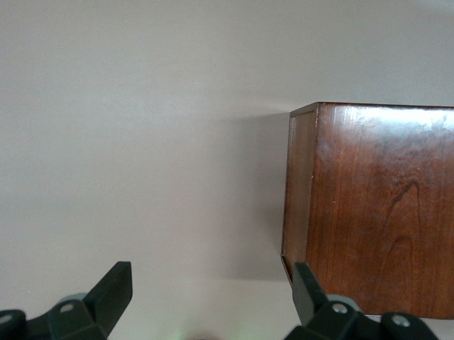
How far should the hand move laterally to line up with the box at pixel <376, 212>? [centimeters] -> Right by 24.0 cm.
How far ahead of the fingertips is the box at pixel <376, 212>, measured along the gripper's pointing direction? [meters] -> About 0.262 m.
